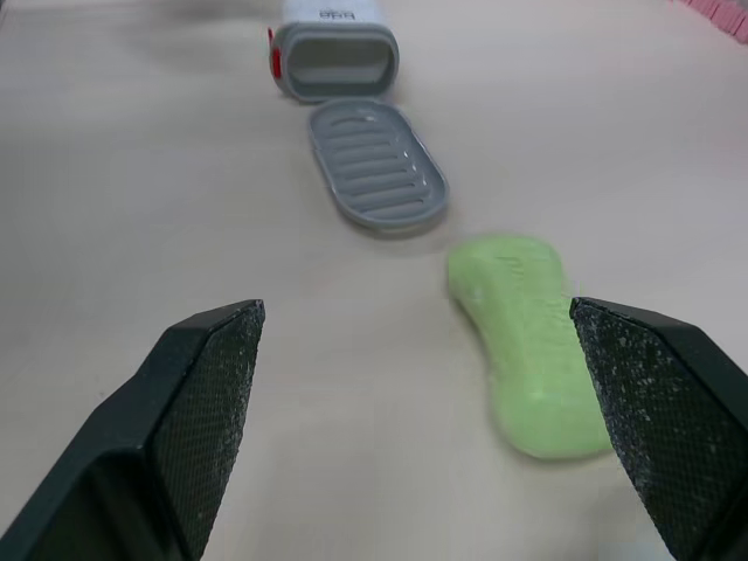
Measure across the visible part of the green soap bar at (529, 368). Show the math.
Real span ~ 8.3 cm
Edge pixels: (494, 234), (554, 460)
Span in the image = sqrt((554 - 494)**2 + (460 - 234)**2) = 234 px
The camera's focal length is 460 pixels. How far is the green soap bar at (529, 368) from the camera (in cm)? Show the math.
Depth = focal length * real span / span in the image = 460 * 8.3 / 234 = 16.3 cm
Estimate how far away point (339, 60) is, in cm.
25.3
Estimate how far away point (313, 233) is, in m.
0.204
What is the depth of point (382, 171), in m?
0.224
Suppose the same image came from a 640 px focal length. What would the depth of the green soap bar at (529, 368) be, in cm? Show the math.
Depth = focal length * real span / span in the image = 640 * 8.3 / 234 = 22.7 cm
